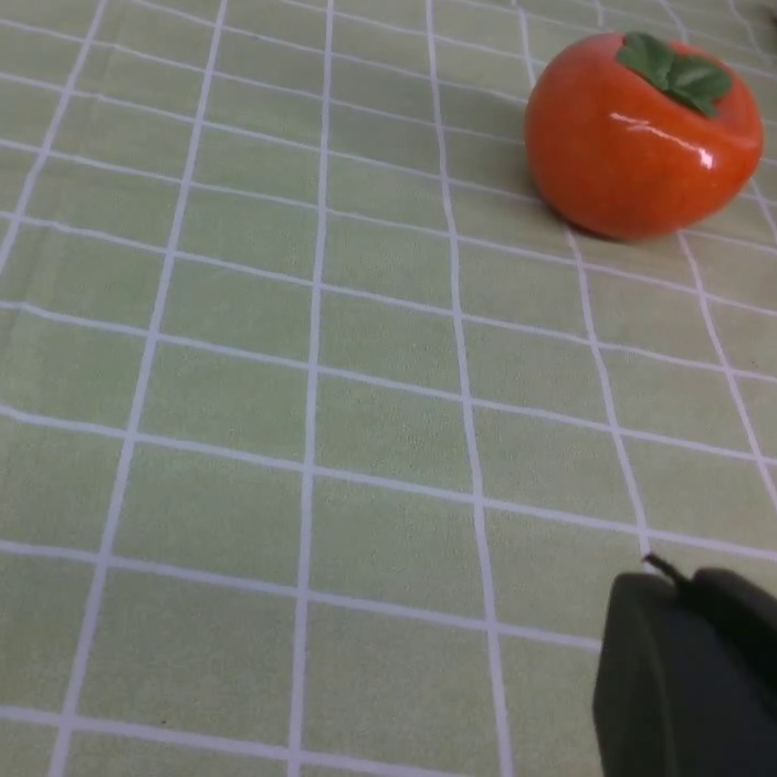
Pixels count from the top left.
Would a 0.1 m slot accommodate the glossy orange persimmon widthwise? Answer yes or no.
yes
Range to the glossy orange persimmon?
about 0.33 m
